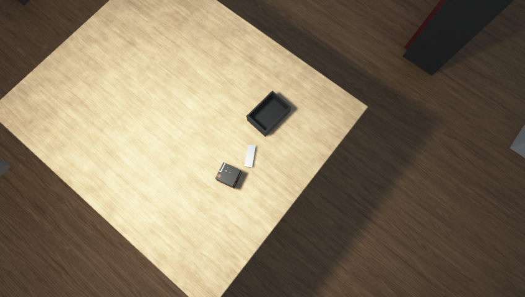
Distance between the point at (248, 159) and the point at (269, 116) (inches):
6.9
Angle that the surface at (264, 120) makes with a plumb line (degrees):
90
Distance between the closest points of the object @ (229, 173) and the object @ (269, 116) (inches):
5.9
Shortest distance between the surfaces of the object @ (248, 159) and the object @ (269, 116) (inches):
1.9
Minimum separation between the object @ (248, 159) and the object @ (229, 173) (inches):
0.9
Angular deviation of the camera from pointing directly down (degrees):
15
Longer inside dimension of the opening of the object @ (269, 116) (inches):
4.7
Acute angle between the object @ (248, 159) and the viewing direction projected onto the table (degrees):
10
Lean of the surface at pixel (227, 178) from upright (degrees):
90
